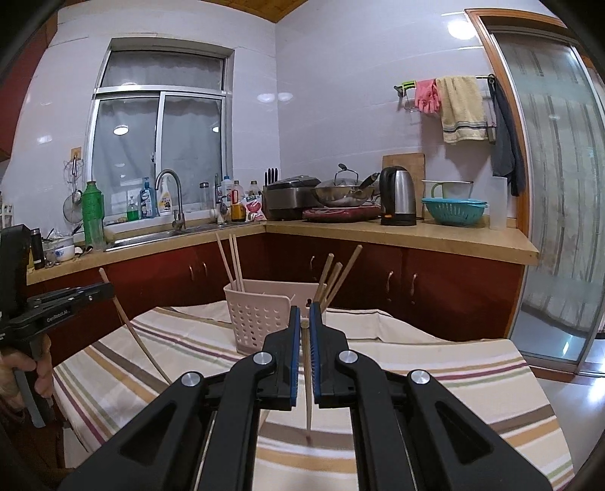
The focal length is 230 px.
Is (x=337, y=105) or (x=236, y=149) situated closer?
(x=337, y=105)

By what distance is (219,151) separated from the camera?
1.632 m

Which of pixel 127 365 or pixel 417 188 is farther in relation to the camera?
pixel 417 188

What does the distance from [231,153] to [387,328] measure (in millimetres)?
1569

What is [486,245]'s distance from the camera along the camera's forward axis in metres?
0.453

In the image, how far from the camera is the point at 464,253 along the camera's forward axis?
0.502 meters

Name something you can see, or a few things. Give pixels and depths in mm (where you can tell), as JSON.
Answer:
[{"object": "slanted chopstick", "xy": [139, 341]}, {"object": "pale pink perforated utensil holder", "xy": [257, 317], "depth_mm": 394}]

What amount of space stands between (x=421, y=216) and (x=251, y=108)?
1.500 m

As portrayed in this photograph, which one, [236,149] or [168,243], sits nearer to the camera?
[168,243]

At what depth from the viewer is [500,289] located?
0.445 m

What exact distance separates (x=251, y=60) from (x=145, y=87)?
0.939 m

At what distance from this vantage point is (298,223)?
1076 millimetres

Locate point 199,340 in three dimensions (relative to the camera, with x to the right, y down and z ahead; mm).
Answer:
(-243, 200, 479)

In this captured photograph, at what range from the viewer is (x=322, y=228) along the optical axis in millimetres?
874

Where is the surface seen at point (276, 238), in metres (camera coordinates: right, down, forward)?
(-0.129, -0.081, 1.103)

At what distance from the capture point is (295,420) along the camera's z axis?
270 mm

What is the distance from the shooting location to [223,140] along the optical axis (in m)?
1.577

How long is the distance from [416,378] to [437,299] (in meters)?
0.647
